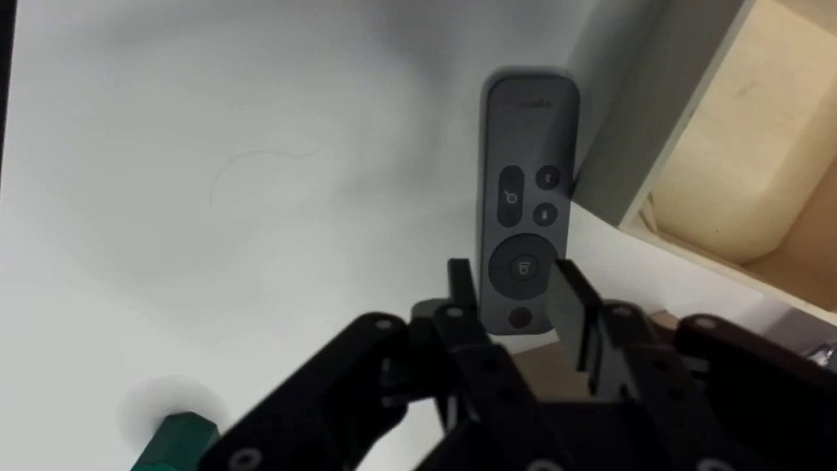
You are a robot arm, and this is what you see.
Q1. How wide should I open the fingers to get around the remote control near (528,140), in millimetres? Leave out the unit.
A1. 49

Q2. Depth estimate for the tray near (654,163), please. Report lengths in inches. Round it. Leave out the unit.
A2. 8

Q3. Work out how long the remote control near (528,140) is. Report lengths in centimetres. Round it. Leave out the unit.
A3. 14

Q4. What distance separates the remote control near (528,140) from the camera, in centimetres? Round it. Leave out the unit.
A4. 24

